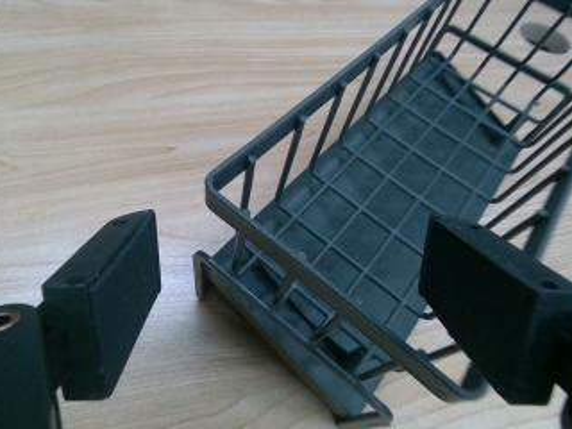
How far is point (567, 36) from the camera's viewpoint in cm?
42.6

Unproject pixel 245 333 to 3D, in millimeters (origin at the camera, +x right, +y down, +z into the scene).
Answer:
(-21, 61, 198)

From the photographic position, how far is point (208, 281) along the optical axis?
0.193m

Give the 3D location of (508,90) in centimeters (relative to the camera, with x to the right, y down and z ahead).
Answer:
(19.4, -10.9, 35.5)

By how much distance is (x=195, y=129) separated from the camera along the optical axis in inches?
10.25

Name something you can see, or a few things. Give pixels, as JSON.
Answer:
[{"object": "wire basket", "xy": [412, 206]}]

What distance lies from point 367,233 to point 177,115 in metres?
0.150

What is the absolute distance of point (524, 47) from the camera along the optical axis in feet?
1.312

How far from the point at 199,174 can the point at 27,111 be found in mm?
121

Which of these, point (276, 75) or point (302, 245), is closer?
point (302, 245)

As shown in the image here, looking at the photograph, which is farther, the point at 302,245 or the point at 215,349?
the point at 302,245

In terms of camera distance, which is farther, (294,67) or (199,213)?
(294,67)

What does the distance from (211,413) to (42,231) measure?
131 mm

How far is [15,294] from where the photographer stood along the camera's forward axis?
0.181 meters

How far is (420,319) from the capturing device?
22.2 cm

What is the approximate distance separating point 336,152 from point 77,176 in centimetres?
16.8

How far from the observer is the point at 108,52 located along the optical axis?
11.05 inches

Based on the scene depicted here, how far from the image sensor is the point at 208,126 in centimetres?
26.5
